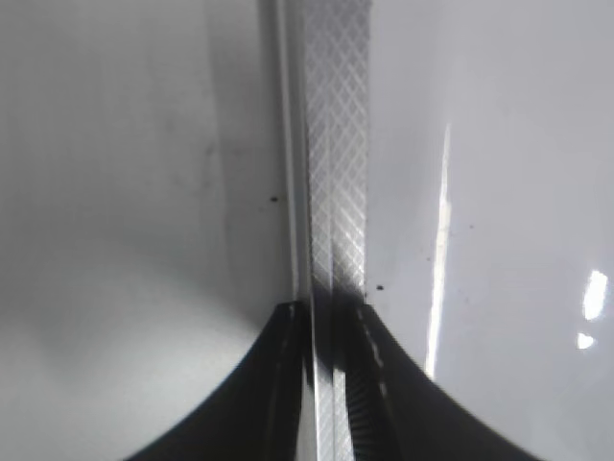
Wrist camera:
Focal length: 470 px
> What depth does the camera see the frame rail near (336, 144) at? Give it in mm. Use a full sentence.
The frame rail near (336, 144) is at a depth of 103 mm.
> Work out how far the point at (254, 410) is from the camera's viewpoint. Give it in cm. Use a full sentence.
The point at (254, 410) has a depth from the camera of 7.4 cm.
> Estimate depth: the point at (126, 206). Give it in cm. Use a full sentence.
The distance from the camera to the point at (126, 206) is 10.5 cm.
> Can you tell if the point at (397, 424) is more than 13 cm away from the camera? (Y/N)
N.
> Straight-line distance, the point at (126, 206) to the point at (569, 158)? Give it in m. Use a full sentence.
Measured in 3D, the distance from the point at (126, 206) to the point at (569, 158) is 0.115 m.
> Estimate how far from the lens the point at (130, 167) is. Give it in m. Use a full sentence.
From the viewpoint of this photo, the point at (130, 167) is 0.103 m away.
